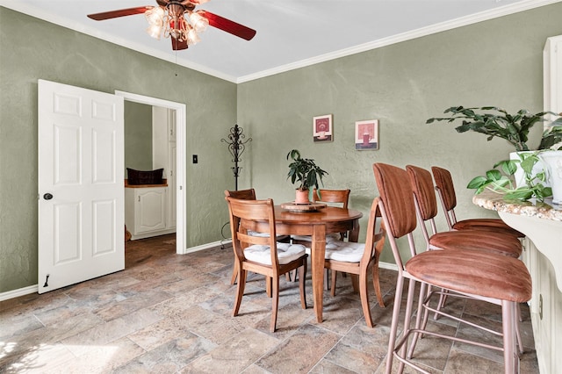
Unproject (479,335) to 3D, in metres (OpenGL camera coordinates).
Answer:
(1.31, -0.98, -1.94)

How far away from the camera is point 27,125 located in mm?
2680

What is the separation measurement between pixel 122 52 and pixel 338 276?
3.49 m

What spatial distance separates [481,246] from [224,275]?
7.82 feet

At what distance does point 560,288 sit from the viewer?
0.76 meters

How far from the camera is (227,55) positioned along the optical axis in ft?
12.5

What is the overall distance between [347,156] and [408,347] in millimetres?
2318

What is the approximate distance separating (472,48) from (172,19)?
277 centimetres

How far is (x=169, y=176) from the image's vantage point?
550 centimetres

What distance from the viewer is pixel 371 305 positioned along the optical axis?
2379 millimetres

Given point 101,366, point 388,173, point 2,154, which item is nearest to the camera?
point 388,173

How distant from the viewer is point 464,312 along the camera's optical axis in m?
2.26

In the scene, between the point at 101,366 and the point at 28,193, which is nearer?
the point at 101,366

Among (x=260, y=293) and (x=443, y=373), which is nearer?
(x=443, y=373)

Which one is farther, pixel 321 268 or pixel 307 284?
pixel 307 284

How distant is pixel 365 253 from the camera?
204cm

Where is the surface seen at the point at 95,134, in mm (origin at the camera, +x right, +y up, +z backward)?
(-1910, 537, -3020)

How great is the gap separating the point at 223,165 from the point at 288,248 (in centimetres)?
256

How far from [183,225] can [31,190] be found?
66.5 inches

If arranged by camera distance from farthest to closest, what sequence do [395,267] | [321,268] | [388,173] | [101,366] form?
[395,267], [321,268], [101,366], [388,173]

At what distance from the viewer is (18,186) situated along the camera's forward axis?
2650 millimetres

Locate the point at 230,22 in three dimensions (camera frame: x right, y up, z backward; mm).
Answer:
(-362, 1182, -2107)

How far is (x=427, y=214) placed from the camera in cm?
171
